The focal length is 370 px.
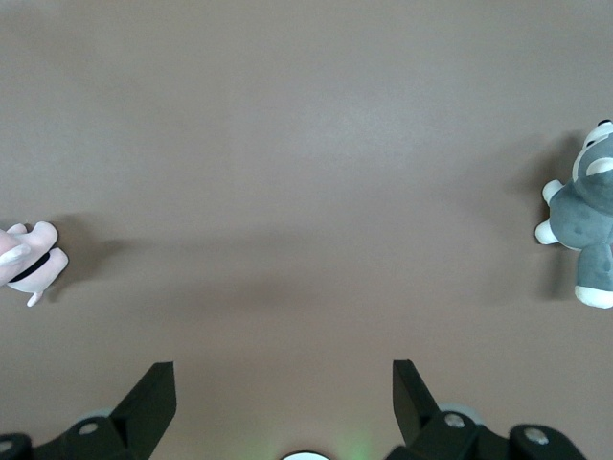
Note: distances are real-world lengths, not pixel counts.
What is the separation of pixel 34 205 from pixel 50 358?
0.959ft

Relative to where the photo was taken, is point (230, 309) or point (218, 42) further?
point (230, 309)

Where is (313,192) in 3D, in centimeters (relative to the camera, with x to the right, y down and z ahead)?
(0.8, -6.8, 64.5)

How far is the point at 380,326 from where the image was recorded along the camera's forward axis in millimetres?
681

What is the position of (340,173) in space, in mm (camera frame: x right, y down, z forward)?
(54, -99, 639)

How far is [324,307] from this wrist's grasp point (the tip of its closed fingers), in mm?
520

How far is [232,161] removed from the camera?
2.093ft

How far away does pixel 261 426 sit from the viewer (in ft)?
2.35

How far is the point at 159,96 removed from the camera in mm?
623

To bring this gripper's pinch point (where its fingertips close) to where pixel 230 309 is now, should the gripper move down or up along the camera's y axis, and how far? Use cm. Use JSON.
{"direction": "down", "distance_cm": 8.2}

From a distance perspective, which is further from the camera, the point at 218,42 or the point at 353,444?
the point at 353,444

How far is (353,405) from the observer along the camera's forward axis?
706 millimetres

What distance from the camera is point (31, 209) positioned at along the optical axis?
0.66 metres

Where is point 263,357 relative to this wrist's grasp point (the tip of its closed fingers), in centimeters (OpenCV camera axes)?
(-7.4, 17.7, 52.9)

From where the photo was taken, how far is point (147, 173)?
0.64 meters

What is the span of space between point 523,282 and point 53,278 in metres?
0.84

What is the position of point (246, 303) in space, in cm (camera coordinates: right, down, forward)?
(-11.4, 13.1, 67.7)

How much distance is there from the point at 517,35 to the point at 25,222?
35.62 inches

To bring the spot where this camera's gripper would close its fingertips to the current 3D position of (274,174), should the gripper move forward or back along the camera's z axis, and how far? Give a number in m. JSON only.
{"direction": "forward", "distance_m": 0.477}

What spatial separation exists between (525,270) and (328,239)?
1.180 ft

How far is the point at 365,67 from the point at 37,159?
0.59 m

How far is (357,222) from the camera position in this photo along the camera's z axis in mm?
652

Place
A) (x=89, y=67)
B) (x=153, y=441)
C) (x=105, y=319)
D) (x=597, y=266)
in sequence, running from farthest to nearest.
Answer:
(x=105, y=319)
(x=89, y=67)
(x=597, y=266)
(x=153, y=441)

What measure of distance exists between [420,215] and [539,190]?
8.24 inches

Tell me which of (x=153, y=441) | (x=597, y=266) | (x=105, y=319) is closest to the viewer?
(x=153, y=441)

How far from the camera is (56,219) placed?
25.89 inches

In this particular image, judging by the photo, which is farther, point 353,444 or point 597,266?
point 353,444
